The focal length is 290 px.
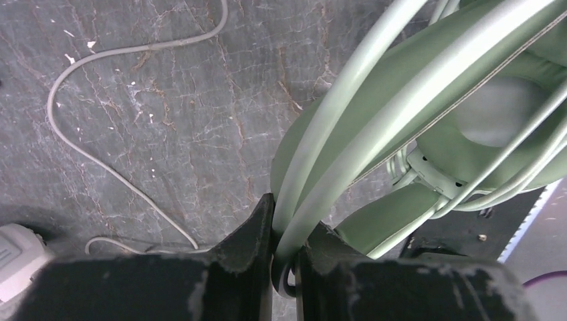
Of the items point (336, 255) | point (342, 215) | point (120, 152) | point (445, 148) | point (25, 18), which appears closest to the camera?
point (336, 255)

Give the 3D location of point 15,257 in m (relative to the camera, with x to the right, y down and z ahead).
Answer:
(-0.264, 0.093, 0.278)

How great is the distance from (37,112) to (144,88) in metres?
0.109

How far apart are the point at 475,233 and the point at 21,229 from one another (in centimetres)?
50.7

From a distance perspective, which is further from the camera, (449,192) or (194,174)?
(194,174)

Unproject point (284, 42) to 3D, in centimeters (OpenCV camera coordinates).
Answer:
(-0.3, -9.9, 23.9)

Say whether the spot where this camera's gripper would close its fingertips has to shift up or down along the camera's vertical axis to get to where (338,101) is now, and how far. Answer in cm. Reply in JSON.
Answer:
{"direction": "up", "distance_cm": 3.7}

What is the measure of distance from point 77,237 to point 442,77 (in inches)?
16.32

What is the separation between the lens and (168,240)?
346 millimetres

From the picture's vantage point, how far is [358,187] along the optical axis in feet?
1.013

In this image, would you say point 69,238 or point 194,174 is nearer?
point 194,174

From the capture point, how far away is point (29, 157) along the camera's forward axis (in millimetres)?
292

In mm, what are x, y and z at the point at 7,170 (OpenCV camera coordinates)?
(-293, 10, 299)

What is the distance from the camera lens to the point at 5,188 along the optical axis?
31.0cm

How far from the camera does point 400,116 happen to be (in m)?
0.075

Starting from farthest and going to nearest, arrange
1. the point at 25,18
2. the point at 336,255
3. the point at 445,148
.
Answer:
the point at 25,18 > the point at 445,148 > the point at 336,255

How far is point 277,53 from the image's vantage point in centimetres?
24.3

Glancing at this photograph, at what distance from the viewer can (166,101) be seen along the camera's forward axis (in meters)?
0.263

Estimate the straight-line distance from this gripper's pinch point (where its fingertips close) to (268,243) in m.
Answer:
0.058

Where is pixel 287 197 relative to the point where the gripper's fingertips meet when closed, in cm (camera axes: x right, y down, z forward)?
(0.2, -0.6, -4.7)

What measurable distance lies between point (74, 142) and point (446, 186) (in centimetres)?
32.9

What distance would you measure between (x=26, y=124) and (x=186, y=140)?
0.501 feet

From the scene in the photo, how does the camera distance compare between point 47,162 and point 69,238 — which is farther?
point 69,238

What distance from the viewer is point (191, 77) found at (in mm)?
253

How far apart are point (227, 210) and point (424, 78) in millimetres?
282

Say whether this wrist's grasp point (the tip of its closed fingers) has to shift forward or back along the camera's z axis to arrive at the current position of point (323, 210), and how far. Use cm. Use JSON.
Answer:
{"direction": "back", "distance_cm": 6.2}

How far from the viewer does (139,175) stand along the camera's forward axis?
11.87 inches
